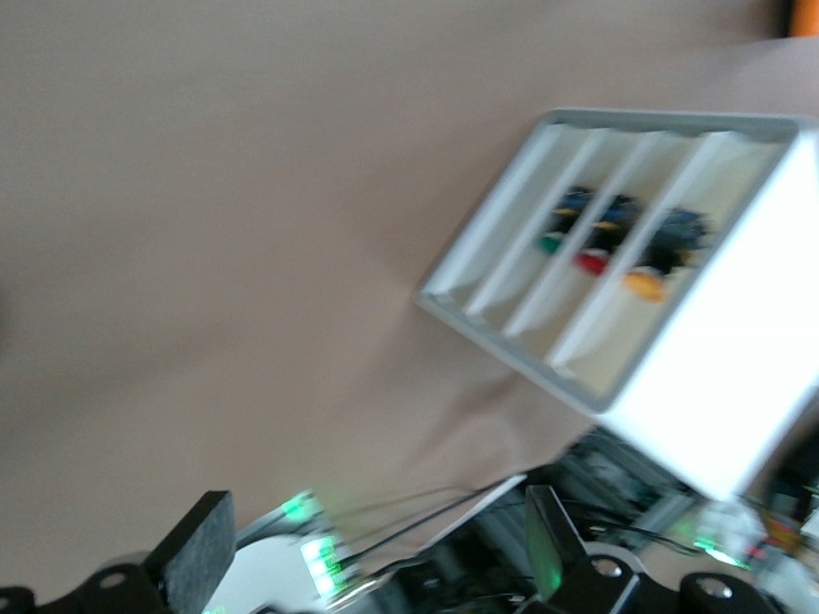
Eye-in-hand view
1. Please say whether the button at (649, 280) lies to the right of the robot's hand.
yes
2. Which direction along the image's vertical axis must the gripper shift to point at the button at (649, 280)? Tell me briefly.
Up, in the image.
3. Along the direction of approach, how far does the button at (649, 280) lie ahead of the tips? A rough figure will do. Tell me briefly.
Still 26 centimetres.
